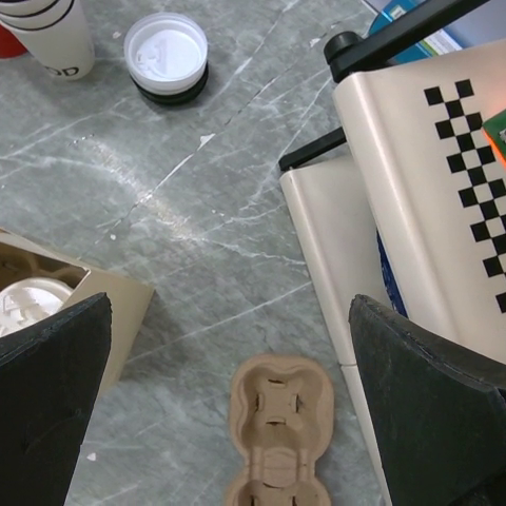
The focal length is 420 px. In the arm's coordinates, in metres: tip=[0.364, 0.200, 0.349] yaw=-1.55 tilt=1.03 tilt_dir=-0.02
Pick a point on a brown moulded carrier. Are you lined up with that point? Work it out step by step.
Brown moulded carrier: pixel (281, 411)
Spot straight below the gripper: (225, 311)
Offset right in the picture ≈ 0.063 m
Offset up in the picture ≈ -0.108 m
Picture right, in the arm's axes = (cos(yaw), sin(yaw)) = (cos(-1.55), sin(-1.55)) = (0.021, -1.000)
Picture up, in the arm's axes = (-sin(yaw), cos(yaw)) = (1.000, 0.021)
Move = offset right × picture right + offset up × picture up = 0.063 × (0.021, -1.000) + (-0.108) × (1.000, 0.021) = (-0.107, -0.065) m
Target = tip + move = (0.364, 0.200) + (-0.107, -0.065) = (0.257, 0.135) m
Length of the move = √((-0.107)² + (-0.065)²) = 0.125 m
Lined up (within 0.02 m)? 0.125 ≥ 0.02, so no
